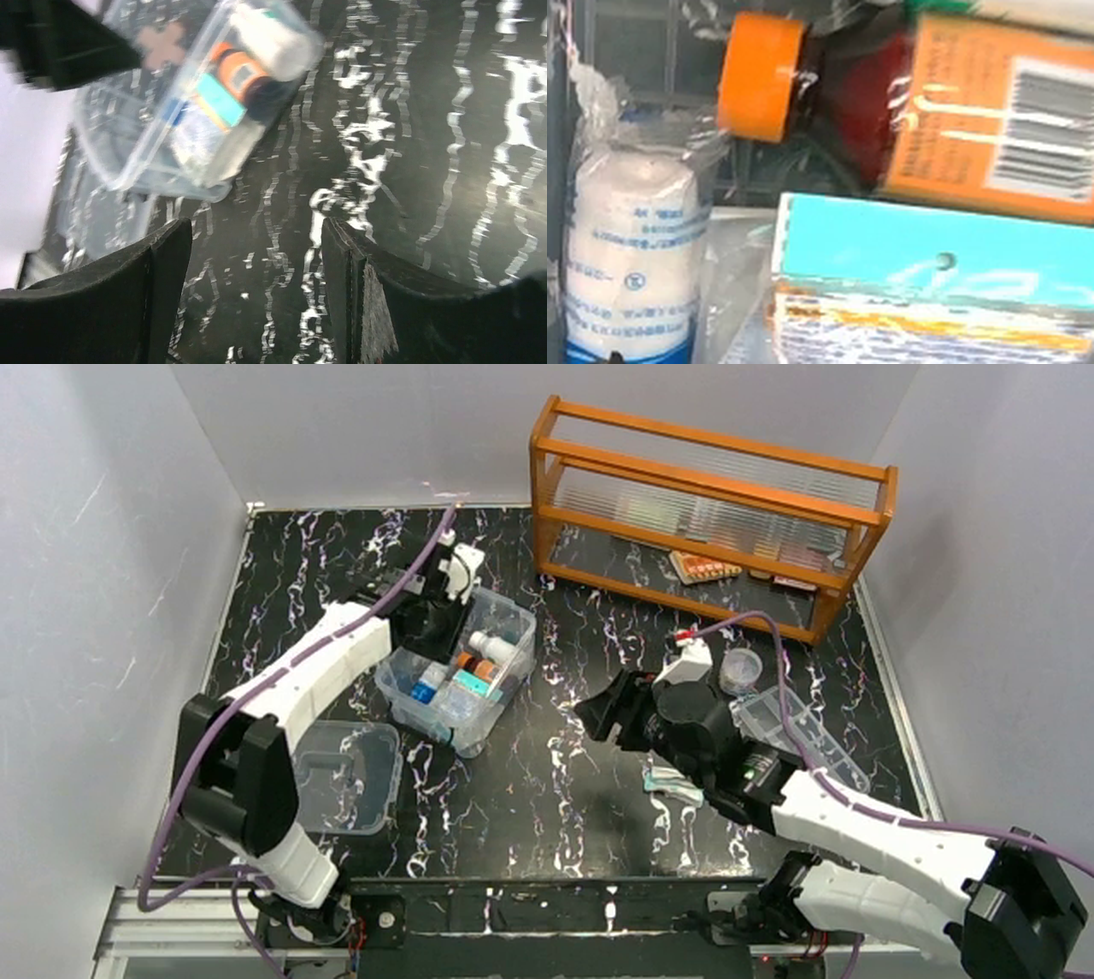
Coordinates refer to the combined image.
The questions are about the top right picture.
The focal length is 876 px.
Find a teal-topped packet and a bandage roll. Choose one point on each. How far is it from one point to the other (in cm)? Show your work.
Teal-topped packet: at (937, 346), depth ≈ 20.4 cm
Bandage roll: at (627, 294), depth ≈ 21.1 cm
Gap in the image plane ≈ 7.4 cm
Depth gap = 21.1 - 20.4 = 0.7 cm
Straight-line distance = √(gap in the image plane² + depth gap²) = √(7.4² + 0.7²) = 7.4 cm
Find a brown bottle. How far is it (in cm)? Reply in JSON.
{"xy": [988, 136], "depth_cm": 18.4}
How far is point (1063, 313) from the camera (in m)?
0.20
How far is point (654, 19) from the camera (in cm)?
22.8
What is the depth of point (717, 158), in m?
0.21
